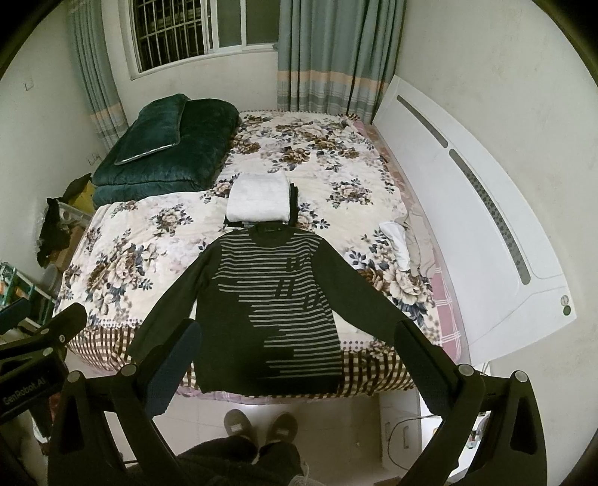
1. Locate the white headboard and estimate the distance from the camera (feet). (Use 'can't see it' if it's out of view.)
(467,194), 3 ft
